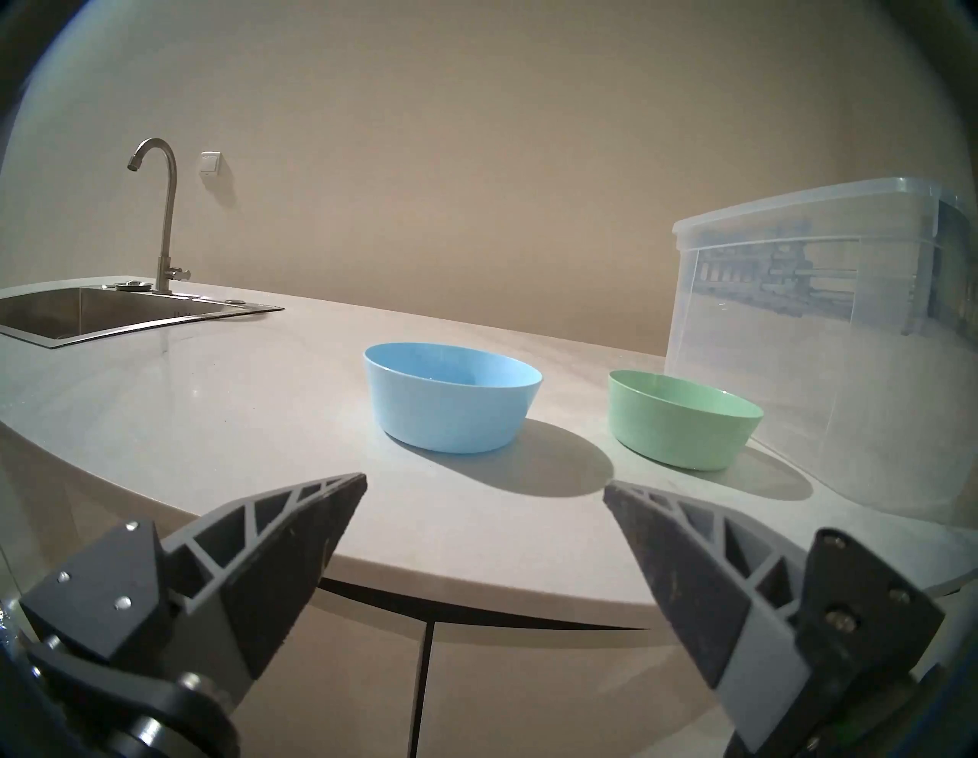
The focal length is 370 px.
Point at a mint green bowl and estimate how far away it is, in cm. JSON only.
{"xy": [687, 425], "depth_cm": 23.1}
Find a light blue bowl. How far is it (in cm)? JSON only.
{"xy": [443, 398], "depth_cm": 19.5}
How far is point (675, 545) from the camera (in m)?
0.076
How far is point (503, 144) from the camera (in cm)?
107.2
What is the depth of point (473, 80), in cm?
102.3
